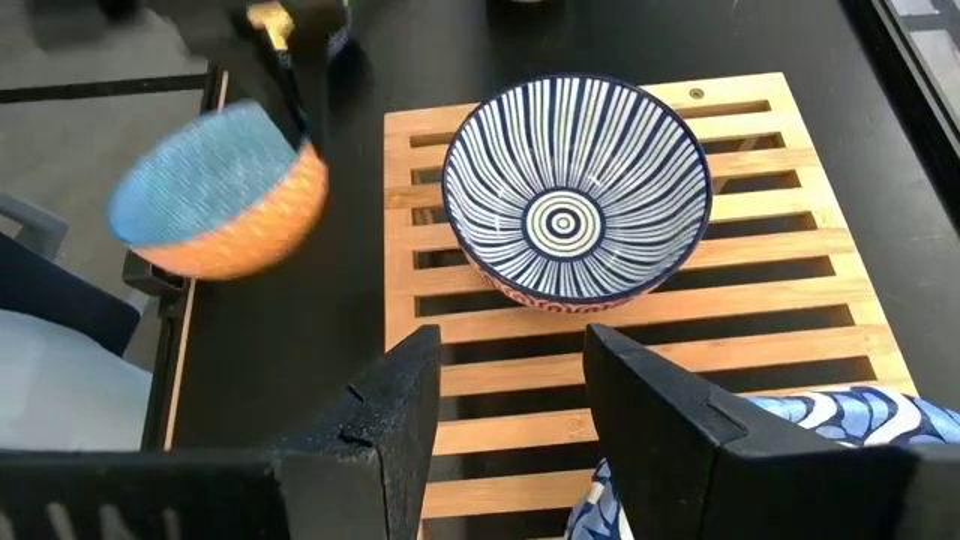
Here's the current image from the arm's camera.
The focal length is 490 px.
### If I want the fingers aimed exactly at the red bowl located at (573, 186), how do I shift them without going forward?
Right 39 millimeters, then up 6 millimeters.

### Would a 300 millimeters advance of the TCP along its approach vector fall short of the red bowl located at (573, 186)? (Y/N)
N.

